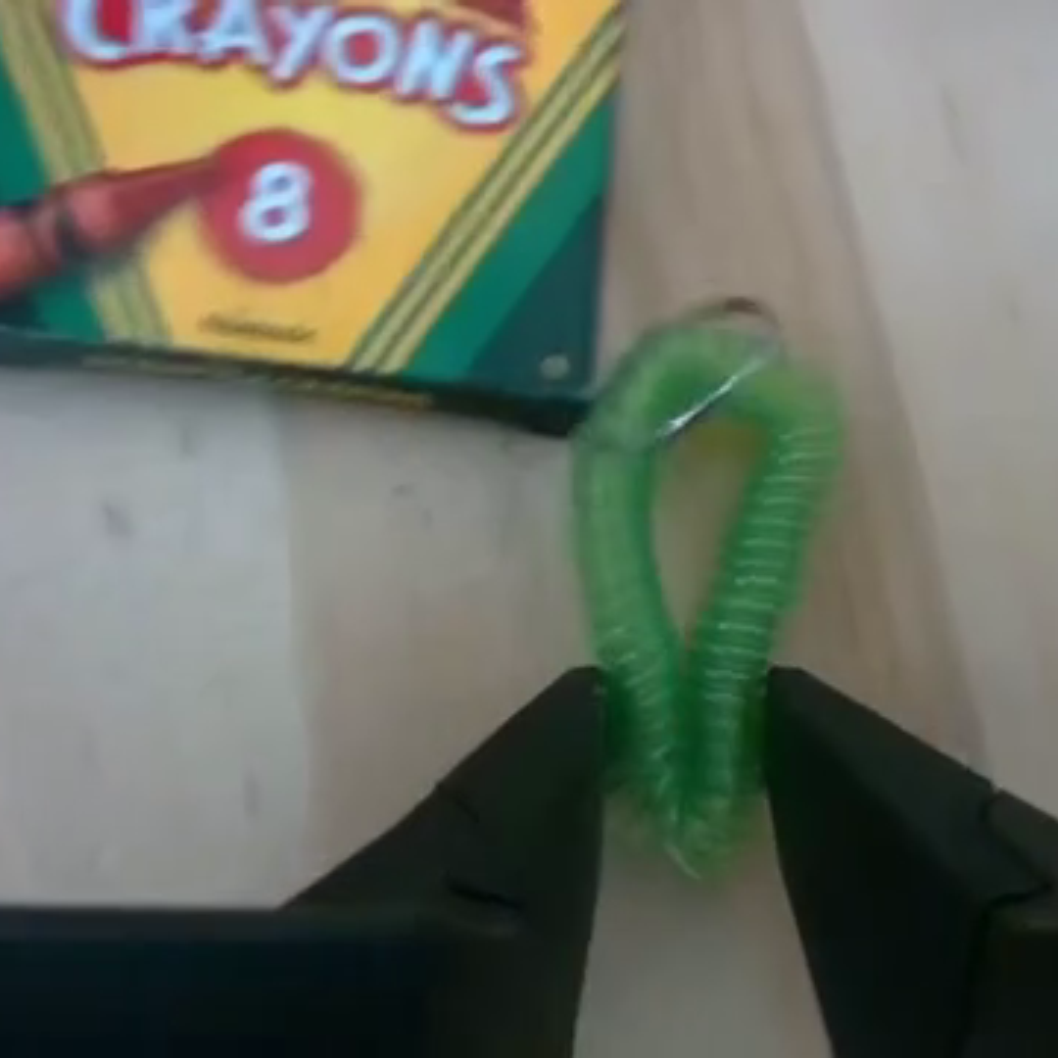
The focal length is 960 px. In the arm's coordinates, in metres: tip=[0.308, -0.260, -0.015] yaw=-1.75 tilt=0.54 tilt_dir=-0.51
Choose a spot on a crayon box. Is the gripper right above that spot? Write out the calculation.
Crayon box: at (277, 163)
Where the gripper would land: (686, 704)
Offset right in the picture ≈ -0.046 m
Offset up in the picture ≈ 0.057 m
Picture right, in the arm's axes = (cos(yaw), sin(yaw)) = (cos(-1.75), sin(-1.75)) = (-0.178, -0.984)
Picture up, in the arm's axes = (-sin(yaw), cos(yaw)) = (0.984, -0.178)
Move = offset right × picture right + offset up × picture up = -0.046 × (-0.178, -0.984) + 0.057 × (0.984, -0.178) = (0.064, 0.035) m
New position = tip + move = (0.308, -0.260) + (0.064, 0.035) = (0.372, -0.225) m
Length of the move = √(0.064² + 0.035²) = 0.073 m
Lined up (within 0.02 m)? 0.073 ≥ 0.02, so no
